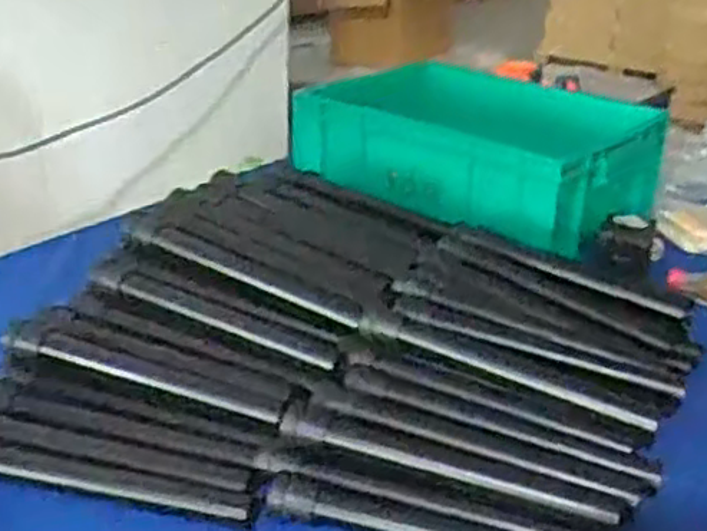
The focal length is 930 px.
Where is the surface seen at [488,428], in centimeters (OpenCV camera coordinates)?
(10.3, 12.4, 70.6)

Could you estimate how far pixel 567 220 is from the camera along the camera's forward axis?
3.521 ft

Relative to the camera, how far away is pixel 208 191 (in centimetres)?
97.3

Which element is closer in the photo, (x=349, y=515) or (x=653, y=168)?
(x=349, y=515)

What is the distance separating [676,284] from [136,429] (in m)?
0.627

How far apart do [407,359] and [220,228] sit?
24.1 centimetres

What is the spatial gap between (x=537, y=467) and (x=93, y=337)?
38.3cm

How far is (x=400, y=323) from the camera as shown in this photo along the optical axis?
787mm

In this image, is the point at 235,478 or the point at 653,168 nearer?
the point at 235,478

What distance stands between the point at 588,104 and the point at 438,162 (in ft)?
0.801

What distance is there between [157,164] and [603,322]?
90.6 cm

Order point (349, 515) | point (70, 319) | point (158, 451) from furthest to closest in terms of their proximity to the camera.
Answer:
point (70, 319) > point (158, 451) > point (349, 515)

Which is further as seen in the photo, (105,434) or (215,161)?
(215,161)

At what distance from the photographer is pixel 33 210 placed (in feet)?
4.553

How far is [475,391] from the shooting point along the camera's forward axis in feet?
2.440

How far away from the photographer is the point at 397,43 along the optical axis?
6.644ft

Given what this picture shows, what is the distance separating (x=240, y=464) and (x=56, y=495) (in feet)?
0.443

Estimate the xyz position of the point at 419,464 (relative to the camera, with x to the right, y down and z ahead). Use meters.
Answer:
(0.048, 0.145, 0.677)

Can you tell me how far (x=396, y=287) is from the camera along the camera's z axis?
2.742 ft

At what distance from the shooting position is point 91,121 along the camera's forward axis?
4.721 ft

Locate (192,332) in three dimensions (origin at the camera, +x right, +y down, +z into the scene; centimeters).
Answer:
(-13.7, 5.7, 79.7)

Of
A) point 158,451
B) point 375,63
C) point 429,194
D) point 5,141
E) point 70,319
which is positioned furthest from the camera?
point 375,63

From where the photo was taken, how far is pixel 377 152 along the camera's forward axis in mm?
1173
